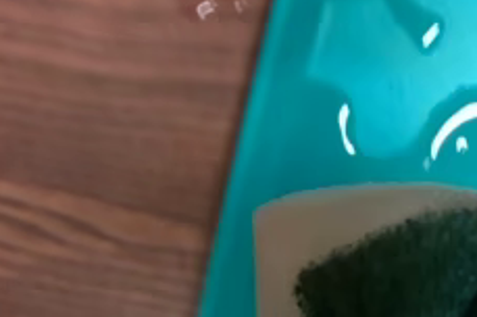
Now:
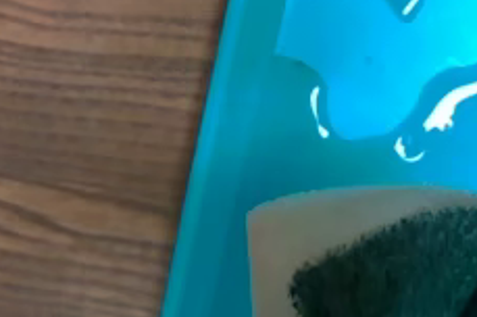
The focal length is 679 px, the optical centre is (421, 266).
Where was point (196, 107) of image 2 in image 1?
[233, 127]
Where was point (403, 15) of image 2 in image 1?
[422, 43]
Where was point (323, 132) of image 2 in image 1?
[350, 150]
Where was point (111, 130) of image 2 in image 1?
[155, 147]
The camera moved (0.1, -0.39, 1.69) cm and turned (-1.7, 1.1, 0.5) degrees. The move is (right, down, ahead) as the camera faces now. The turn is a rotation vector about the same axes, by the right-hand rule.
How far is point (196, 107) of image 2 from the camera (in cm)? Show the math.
Match in image 1: (233, 127)
Lens distortion: small
Corrected for the turn = (233, 127) rotated by (1.7, -1.1, -0.5) degrees = (216, 107)
Parallax in x = 216 - 196 = 20 px
Pixels from centre = 216 - 421 = -205 px
Depth = (focal length * move right - pixels from centre * move ahead) / parallax = (679 * 0.1 - (-205) * 1.69) / 20 = (67.9 - (-346.45)) / 20 = 414.35 / 20 = 20.7 cm
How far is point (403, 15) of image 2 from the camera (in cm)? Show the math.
Match in image 1: (422, 43)
Lens distortion: small
Corrected for the turn = (422, 43) rotated by (1.7, -1.1, -0.5) degrees = (407, 20)
Parallax in y = 20 - 15 = 5 px, too small to triangulate
Estimated depth ~ 20.7 cm
